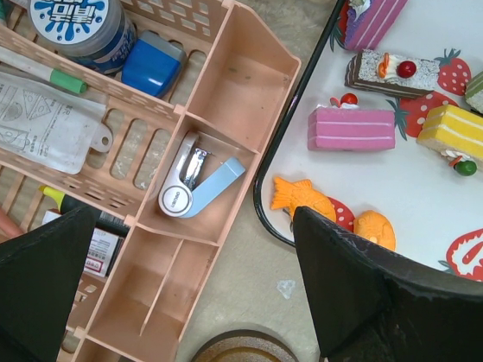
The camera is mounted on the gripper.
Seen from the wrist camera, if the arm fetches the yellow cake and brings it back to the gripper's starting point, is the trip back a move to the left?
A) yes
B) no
A
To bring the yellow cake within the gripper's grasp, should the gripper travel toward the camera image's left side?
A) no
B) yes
A
